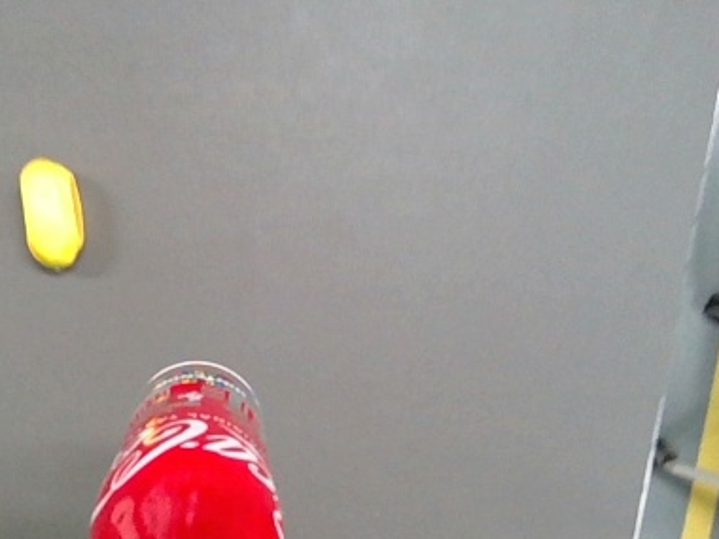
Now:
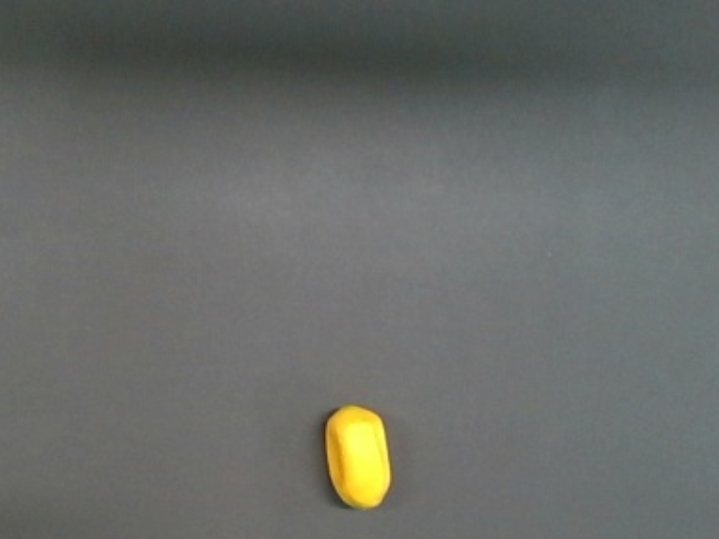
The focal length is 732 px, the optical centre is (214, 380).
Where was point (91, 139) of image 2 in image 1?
out of view
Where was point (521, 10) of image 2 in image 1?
out of view
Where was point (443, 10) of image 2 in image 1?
out of view
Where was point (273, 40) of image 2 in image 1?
out of view
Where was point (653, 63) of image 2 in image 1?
out of view
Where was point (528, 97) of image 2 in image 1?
out of view
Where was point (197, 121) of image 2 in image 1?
out of view
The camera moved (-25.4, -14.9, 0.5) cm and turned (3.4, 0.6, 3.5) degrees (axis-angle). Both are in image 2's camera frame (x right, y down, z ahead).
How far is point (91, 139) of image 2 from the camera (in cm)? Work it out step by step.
Match in image 1: out of view, so can't triangulate
Depth ≈ 56.6 cm
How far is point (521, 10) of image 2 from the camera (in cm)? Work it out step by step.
Match in image 1: out of view, so can't triangulate
Depth ≈ 56.7 cm
